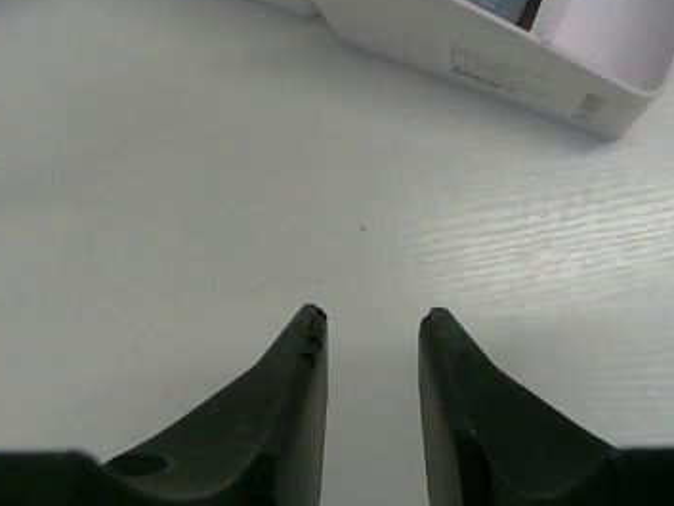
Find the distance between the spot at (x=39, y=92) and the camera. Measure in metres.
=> 0.371 m.
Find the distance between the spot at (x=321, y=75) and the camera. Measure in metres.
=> 0.342 m.
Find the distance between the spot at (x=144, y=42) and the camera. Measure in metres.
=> 0.361 m.
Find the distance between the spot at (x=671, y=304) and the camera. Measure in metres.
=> 0.303 m.
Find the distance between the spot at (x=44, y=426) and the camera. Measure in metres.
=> 0.356 m.
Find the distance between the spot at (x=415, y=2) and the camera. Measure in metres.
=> 0.245 m.
